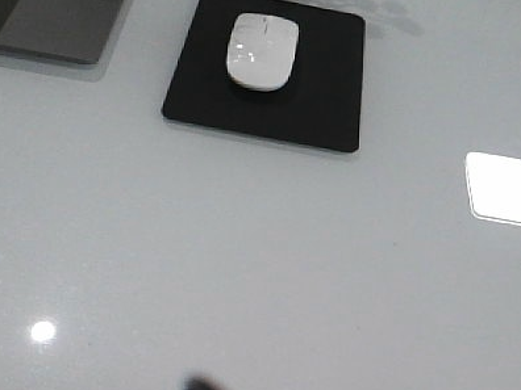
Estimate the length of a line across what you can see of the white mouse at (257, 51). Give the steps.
Physical size ≈ 5.8 cm
Opposite edges: (227, 47), (294, 58)
Apparent size = √((294 - 227)² + (58 - 47)²) = 68 px
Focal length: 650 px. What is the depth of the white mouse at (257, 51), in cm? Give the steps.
Distance = focal length × physical size / apparent size = 650 × 5.8 / 68 = 55.4 cm
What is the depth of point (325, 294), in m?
0.44
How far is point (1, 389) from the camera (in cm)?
36.9
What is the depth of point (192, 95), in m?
0.55
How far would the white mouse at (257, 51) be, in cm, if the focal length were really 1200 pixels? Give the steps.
Distance = focal length × physical size / apparent size = 1200 × 5.8 / 68 = 102.4 cm
